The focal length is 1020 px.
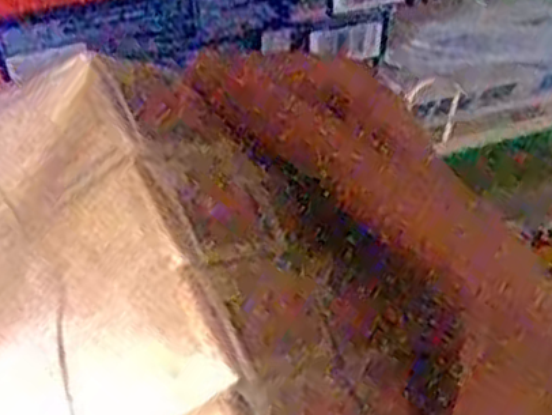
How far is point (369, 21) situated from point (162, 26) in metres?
0.099

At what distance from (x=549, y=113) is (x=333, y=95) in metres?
0.175

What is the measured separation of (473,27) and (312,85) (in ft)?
0.336

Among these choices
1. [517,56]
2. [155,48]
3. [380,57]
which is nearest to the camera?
[155,48]

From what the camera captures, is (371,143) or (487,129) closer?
(371,143)

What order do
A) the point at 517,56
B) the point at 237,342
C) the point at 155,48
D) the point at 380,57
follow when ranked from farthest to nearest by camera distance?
the point at 517,56
the point at 380,57
the point at 155,48
the point at 237,342

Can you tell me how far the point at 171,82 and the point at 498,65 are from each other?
0.194 meters

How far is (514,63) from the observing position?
55.3cm

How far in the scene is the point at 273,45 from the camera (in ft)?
1.538

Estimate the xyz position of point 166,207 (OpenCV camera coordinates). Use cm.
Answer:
(-2.1, 0.0, 19.9)

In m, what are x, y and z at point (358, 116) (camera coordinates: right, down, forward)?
(0.041, -0.045, 0.501)

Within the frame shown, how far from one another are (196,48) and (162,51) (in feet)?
0.050

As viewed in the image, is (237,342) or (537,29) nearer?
(237,342)

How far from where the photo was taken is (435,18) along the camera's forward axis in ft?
1.680

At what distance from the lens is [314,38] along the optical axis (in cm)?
47.4

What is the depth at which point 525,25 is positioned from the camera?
0.537 m

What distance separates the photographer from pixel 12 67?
1.431 feet

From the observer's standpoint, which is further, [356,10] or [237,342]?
[356,10]

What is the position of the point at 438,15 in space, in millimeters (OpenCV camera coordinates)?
(83, -98, 512)

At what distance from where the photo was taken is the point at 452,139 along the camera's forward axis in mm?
591

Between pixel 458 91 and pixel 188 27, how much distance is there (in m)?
0.178

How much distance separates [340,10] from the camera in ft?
1.531

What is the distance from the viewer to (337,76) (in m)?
0.488
